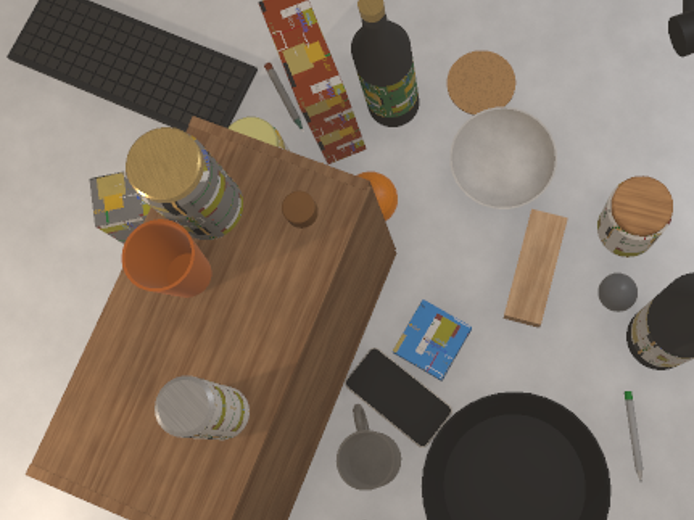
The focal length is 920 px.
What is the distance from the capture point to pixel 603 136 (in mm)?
1281

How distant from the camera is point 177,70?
1.372m

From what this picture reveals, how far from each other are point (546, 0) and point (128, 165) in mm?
756

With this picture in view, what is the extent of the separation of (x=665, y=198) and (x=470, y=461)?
0.425 m

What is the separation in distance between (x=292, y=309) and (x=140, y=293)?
0.528 feet

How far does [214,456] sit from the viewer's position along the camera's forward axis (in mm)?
933

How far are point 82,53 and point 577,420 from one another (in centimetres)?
88.9

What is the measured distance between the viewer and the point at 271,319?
0.955 m

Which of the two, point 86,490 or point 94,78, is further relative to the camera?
point 94,78

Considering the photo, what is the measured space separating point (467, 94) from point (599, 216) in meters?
0.263

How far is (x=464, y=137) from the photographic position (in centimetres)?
128.6

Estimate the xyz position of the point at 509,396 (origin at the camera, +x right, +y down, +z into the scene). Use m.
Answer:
(0.212, 0.178, 1.185)

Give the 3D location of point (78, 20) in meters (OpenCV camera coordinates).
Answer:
(-0.401, -0.360, 1.411)

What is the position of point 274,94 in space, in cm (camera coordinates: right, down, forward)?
(-10.5, -24.4, 136.2)

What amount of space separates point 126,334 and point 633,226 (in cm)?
61.5

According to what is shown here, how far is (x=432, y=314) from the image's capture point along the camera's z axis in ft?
4.047

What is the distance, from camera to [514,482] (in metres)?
1.196

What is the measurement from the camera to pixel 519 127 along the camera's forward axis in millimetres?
1286

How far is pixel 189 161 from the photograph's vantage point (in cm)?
83.8
